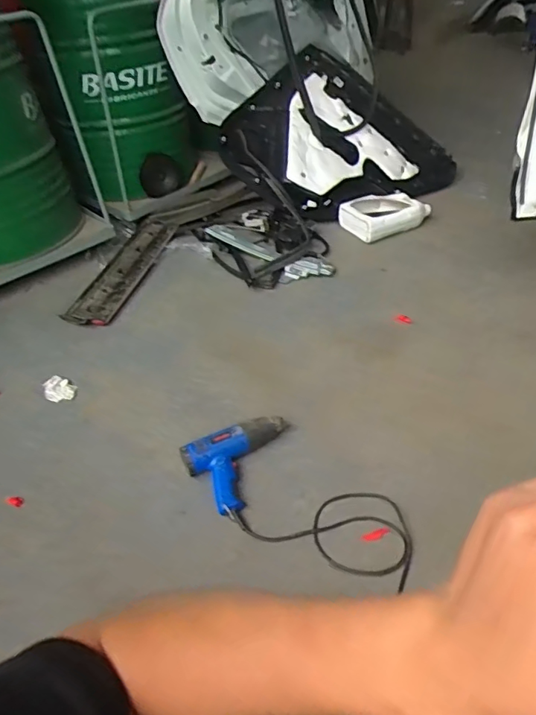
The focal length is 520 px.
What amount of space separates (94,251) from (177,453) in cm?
110.2

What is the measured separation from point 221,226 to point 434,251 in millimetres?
800

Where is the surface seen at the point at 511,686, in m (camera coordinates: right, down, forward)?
(0.087, 0.117, 0.186)

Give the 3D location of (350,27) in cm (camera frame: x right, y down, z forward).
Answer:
(35.8, -143.2, 227.7)

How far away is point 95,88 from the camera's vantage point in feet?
6.39

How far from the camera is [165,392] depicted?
1379 millimetres

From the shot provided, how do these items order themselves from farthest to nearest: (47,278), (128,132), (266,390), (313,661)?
(128,132)
(47,278)
(266,390)
(313,661)

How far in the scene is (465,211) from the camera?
2046mm

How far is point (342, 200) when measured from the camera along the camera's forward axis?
202.1 cm

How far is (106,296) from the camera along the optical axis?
66.60 inches

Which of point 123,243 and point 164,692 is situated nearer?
point 164,692

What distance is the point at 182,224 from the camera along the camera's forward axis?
6.725 feet

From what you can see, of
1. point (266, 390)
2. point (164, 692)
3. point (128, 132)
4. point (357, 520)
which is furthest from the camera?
point (128, 132)

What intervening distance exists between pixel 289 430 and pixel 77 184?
4.553 ft

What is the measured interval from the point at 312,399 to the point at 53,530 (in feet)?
2.17

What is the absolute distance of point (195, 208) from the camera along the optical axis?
84.02 inches

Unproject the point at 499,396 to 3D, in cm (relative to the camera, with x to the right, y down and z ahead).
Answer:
(56.1, 9.5, 126.8)

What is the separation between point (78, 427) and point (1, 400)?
29.1cm

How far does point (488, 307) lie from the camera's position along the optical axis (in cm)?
156.5

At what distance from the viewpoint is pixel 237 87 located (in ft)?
6.71

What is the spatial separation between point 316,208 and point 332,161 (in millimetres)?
211

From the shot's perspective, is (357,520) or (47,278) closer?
(357,520)

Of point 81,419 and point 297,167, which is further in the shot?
point 297,167
